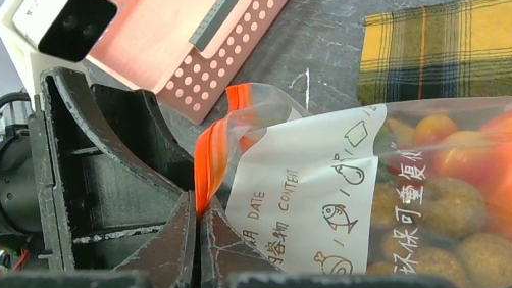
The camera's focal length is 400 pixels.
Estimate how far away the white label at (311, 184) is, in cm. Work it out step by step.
Real span ≈ 5.2 cm
Endpoints: (236, 175), (373, 193)
Span in pixels = √((373 − 236)² + (193 − 175)²) = 138 px
Depth = focal length × real span / span in pixels = 400 × 5.2 / 138 = 15.1 cm
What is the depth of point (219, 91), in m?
0.422
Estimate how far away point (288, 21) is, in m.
0.418
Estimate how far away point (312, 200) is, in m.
0.147
